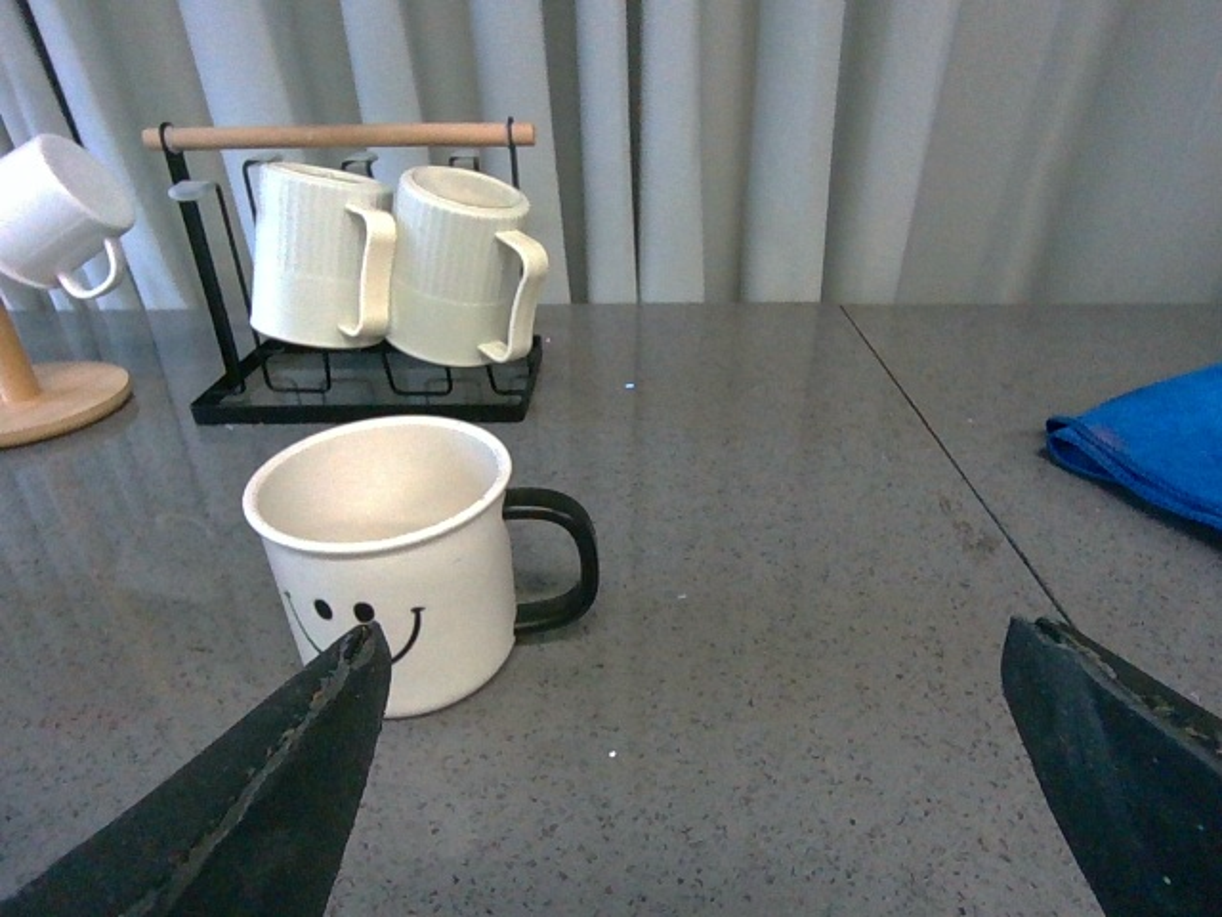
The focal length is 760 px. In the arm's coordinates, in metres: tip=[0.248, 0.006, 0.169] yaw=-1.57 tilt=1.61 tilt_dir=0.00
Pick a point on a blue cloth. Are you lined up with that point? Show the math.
Blue cloth: pixel (1146, 449)
Going straight down, the gripper lands: below the image
Error right in the image ≈ 0.291 m
Error up in the image ≈ 0.305 m
Image right, in the arm's axes = (cos(yaw), sin(yaw)) = (cos(-1.57), sin(-1.57)) = (0.001, -1.000)
Image up, in the arm's axes = (-sin(yaw), cos(yaw)) = (1.000, 0.001)
Move = error right × image right + error up × image up = 0.291 × (0.001, -1.000) + 0.305 × (1.000, 0.001) = (0.305, -0.291) m
New position = tip + move = (0.248, 0.006) + (0.305, -0.291) = (0.553, -0.285) m
Distance to move = √(0.305² + (-0.291)²) = 0.422 m
Lined up (within 0.02 m)? 0.422 ≥ 0.02, so no
